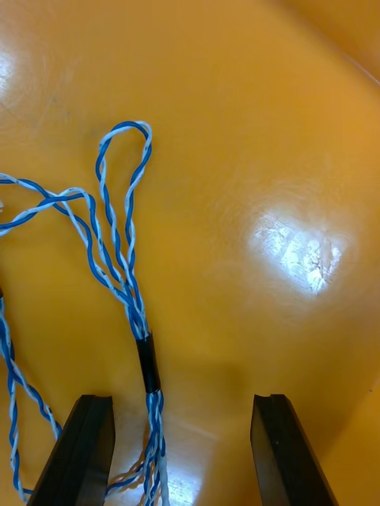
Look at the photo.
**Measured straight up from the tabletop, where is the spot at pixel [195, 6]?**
It's 0.000 m up.

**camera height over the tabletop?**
The camera is at 0.097 m.

